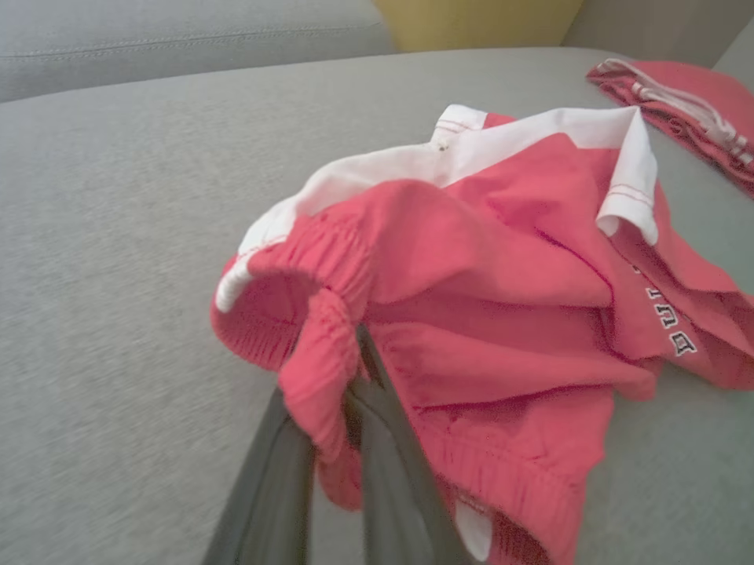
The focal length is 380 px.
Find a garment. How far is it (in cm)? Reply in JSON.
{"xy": [481, 240], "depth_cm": 12.3}
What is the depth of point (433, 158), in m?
0.18
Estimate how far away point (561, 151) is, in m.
0.18
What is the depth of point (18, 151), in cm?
22.0
